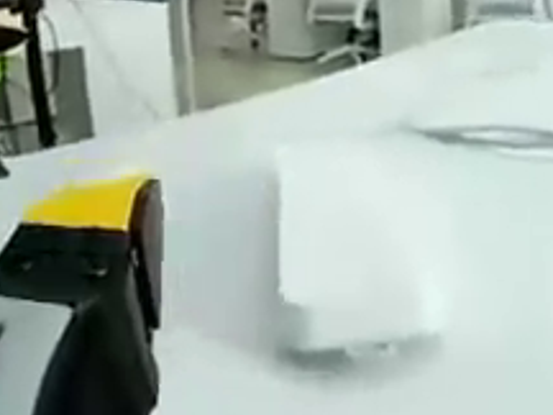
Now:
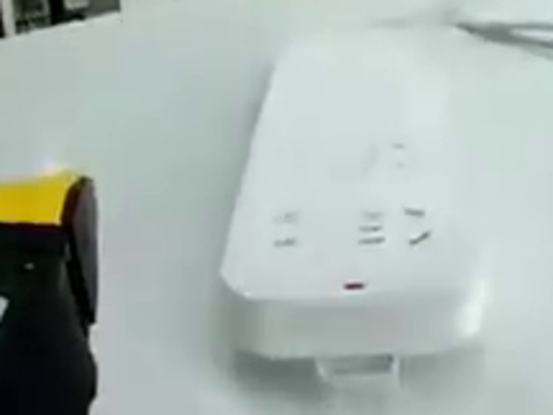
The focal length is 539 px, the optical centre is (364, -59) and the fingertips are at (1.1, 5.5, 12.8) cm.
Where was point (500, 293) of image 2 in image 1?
[458, 343]
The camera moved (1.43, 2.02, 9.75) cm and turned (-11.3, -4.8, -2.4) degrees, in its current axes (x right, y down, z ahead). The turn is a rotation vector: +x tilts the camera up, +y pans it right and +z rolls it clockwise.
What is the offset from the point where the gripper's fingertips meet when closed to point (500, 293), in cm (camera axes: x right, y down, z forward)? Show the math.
Match in image 1: (458, 343)
Lens distortion: too large to triangulate
Depth ≈ 15.1 cm
Right of the camera ≈ 4.6 cm
Down from the camera ≈ 12.0 cm
Offset = (right, down, depth) − fingertips = (4.6, 12.0, 15.1) − (1.1, 5.5, 12.8) = (3.5, 6.5, 2.3) cm
Between the fingers? no
